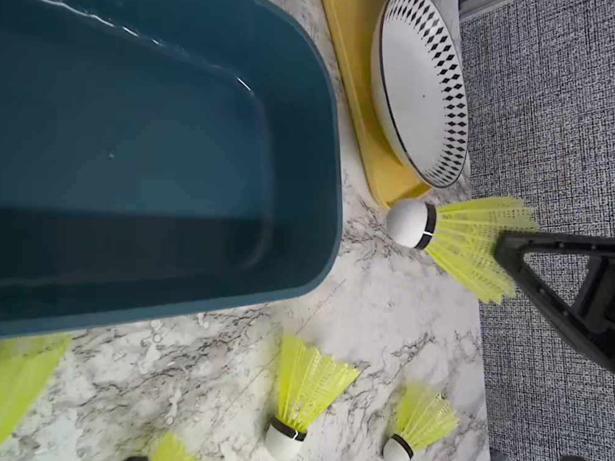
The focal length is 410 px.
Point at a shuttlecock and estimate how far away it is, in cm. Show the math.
Location: (315, 379)
Edges: (270, 453), (322, 353)
Apparent size = sqrt((322 - 270)**2 + (453 - 353)**2) = 113 px
Actual size ~ 7.6 cm
Distance from the camera = focal length * actual size / apparent size = 410 * 7.6 / 113 = 27.6 cm
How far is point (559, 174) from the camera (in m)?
0.640
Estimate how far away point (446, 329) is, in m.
0.538
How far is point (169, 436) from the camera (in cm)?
22.7
